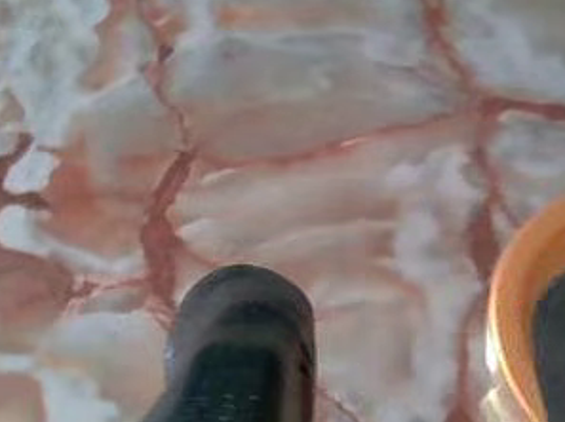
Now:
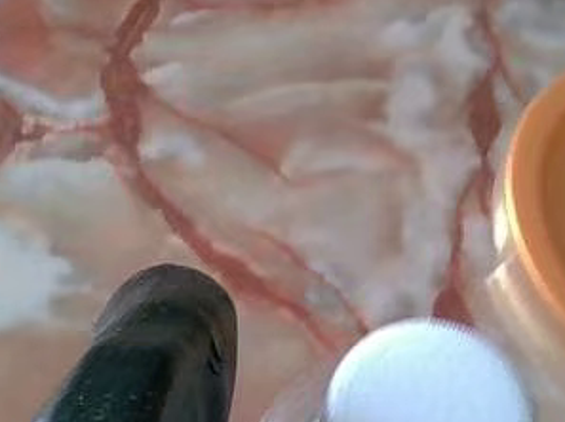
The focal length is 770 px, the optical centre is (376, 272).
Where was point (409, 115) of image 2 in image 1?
[415, 249]
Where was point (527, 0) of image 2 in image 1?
[520, 134]
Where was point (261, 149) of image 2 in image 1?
hidden
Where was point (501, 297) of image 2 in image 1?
[494, 417]
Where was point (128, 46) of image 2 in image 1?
[163, 206]
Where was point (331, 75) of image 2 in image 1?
[343, 217]
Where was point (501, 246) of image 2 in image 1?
[491, 371]
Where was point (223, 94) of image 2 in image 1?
[247, 242]
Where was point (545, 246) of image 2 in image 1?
[528, 369]
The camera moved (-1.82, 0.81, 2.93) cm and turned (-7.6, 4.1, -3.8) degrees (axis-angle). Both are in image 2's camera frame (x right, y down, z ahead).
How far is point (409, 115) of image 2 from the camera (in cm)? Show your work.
In image 1: (415, 249)
Lens distortion: small
Corrected for the turn = (415, 249) rotated by (7.6, -4.1, 3.8) degrees = (365, 147)
Shift in x = 365 - 409 = -44 px
Pixels from centre = 365 - 376 = -11 px
Depth = (focal length * move right - pixels from centre * move ahead) / shift = (770 * (-1.82) - (-11) * 2.93) / (-44) = (-1401.4 - (-32.23)) / (-44) = -1369.17 / (-44) = 31.1 cm
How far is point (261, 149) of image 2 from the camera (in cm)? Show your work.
In image 1: hidden, so can't triangulate
Estimated depth ≈ 29.3 cm
